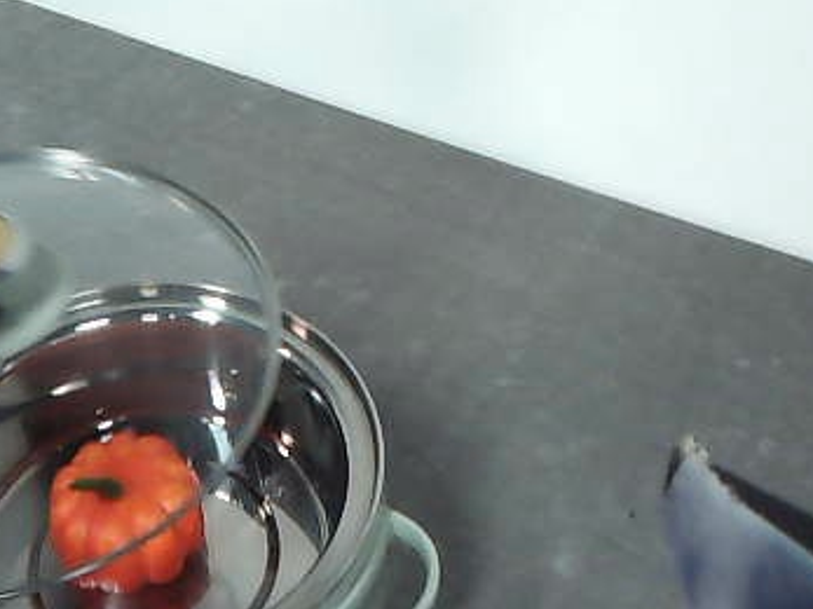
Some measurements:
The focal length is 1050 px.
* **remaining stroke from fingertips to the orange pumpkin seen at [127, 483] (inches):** 13.2
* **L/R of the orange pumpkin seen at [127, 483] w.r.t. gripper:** left
